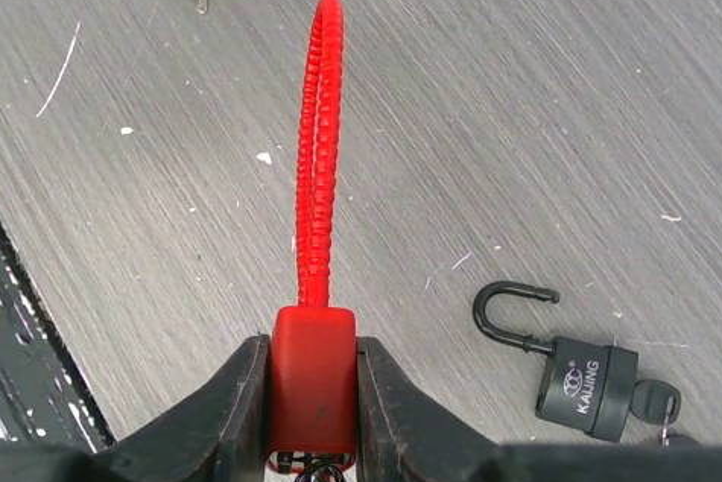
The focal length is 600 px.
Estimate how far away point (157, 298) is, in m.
0.42
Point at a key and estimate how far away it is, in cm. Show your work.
Position in the image: (654, 403)
Edges: (632, 397), (678, 408)
Size in the image = √((678 - 632)² + (408 - 397)²) = 47 px
Physical size ≈ 3.0 cm
Distance = focal length × physical size / size in the image = 600 × 3.0 / 47 = 38.3 cm
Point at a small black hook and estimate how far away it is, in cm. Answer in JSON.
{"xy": [529, 342], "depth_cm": 37.3}
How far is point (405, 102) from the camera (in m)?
0.42
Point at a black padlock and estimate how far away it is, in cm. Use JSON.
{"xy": [590, 377], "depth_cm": 35.7}
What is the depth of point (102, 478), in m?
0.04
